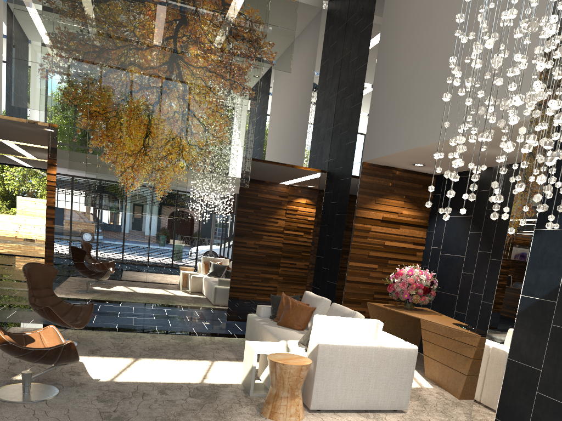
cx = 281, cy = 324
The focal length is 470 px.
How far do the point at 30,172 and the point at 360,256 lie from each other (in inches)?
490

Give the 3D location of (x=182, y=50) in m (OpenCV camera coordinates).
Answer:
(-1.34, -3.74, 6.45)

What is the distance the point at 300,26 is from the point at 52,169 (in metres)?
5.61

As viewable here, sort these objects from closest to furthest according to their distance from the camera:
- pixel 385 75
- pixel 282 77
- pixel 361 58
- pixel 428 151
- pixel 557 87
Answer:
pixel 557 87
pixel 428 151
pixel 385 75
pixel 361 58
pixel 282 77

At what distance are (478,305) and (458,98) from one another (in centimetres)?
266

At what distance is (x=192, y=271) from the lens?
26.3 feet

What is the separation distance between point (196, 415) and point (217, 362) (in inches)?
67.4

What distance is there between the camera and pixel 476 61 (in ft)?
7.88

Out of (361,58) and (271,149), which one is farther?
(271,149)

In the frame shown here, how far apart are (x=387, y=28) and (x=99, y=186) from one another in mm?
4549

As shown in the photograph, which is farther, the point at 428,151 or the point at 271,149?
the point at 271,149

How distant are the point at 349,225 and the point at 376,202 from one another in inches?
20.7

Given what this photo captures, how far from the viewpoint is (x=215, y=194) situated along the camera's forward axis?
7.87 m

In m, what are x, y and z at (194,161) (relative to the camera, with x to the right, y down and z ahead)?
(-1.25, -2.33, 6.79)

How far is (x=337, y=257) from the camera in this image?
25.3 ft

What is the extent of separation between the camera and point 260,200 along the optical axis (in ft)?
36.1

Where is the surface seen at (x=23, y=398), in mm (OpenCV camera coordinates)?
(-2099, 605, 3854)

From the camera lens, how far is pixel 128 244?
7.63 metres

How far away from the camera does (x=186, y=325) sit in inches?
297

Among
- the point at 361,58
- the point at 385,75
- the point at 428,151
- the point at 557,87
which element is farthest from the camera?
the point at 361,58

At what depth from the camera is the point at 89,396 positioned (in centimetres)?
408

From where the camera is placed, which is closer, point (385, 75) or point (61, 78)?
point (61, 78)

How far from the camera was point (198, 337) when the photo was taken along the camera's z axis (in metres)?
6.80
